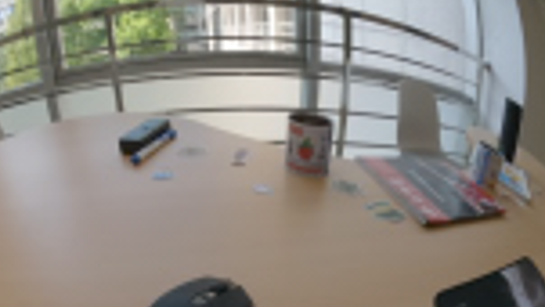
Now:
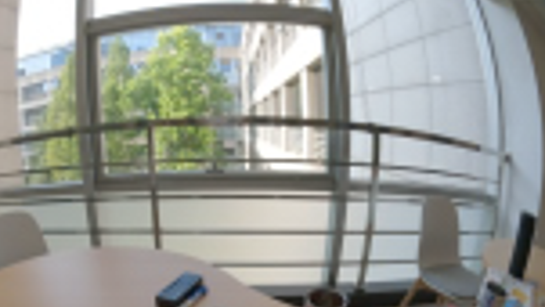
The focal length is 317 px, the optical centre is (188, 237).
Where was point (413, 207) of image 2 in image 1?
[389, 92]
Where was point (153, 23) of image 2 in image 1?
out of view
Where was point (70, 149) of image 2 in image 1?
[27, 50]
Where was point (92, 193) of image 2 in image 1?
[52, 88]
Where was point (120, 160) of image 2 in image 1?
[80, 51]
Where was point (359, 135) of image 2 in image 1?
[329, 17]
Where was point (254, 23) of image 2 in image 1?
out of view
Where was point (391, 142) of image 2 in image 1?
[364, 28]
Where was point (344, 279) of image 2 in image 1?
hidden
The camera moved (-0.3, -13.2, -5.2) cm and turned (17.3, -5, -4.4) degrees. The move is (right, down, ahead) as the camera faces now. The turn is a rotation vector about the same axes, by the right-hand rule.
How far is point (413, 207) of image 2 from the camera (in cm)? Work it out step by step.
In image 1: (389, 92)
Lens distortion: too large to triangulate
Depth by eye ≈ 165.7 cm
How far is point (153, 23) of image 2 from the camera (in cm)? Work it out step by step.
In image 1: out of view, so can't triangulate
Depth by eye ≈ 156.1 cm
